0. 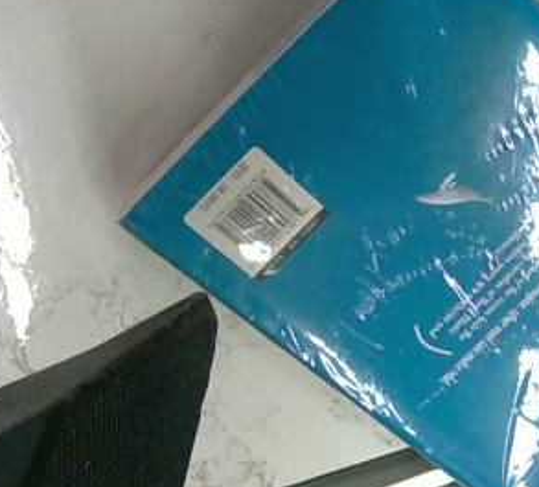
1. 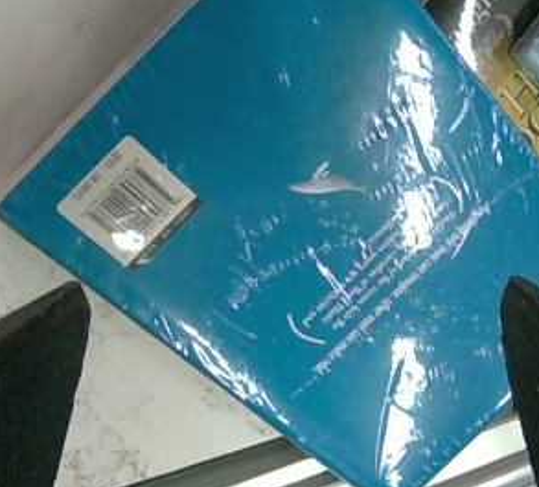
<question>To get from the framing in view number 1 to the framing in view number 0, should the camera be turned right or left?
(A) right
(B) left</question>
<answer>(B) left</answer>
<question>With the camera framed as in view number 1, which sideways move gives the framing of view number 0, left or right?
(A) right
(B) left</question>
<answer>(B) left</answer>
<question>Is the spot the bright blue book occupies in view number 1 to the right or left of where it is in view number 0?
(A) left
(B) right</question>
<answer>(A) left</answer>
